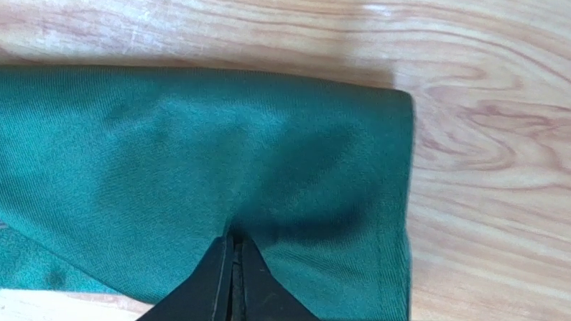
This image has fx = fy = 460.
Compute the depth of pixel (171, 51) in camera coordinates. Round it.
6 inches.

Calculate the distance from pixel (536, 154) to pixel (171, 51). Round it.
5 inches.

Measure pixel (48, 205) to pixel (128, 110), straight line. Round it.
2 inches.

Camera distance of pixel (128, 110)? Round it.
5 inches.

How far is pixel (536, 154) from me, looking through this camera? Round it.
6 inches.

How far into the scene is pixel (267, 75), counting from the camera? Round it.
6 inches.

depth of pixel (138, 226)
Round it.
6 inches.

